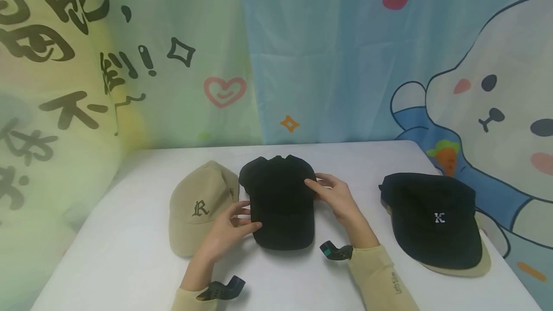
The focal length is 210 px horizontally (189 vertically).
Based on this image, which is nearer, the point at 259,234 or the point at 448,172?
the point at 259,234

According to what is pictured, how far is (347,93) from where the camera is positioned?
1.961 feet

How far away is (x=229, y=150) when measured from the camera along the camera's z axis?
0.773m

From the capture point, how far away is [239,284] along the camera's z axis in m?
0.387

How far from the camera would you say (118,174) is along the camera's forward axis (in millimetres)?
651

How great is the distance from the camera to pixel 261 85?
572 mm

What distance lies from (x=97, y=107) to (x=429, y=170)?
89.3cm

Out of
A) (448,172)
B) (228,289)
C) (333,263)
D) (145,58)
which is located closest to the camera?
(228,289)

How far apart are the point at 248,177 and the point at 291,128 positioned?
0.260 meters

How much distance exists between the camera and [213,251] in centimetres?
38.2

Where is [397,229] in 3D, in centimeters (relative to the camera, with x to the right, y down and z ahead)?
(30.4, 19.5, 50.5)

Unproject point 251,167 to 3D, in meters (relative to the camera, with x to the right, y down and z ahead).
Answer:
(-0.044, 0.034, 0.541)

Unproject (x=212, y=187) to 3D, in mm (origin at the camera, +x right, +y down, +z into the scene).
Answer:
(-139, 86, 528)

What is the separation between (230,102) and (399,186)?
0.530m

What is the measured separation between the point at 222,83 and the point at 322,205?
0.448 meters

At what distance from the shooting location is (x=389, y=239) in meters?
0.500

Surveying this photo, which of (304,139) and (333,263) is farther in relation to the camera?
(304,139)

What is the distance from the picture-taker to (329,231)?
1.662 feet

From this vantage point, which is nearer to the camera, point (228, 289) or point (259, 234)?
point (228, 289)

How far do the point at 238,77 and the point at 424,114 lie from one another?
1.791 feet

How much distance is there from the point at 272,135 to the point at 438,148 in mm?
514

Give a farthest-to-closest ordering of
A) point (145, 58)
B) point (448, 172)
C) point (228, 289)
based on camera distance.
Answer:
1. point (448, 172)
2. point (145, 58)
3. point (228, 289)

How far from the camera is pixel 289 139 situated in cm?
73.3
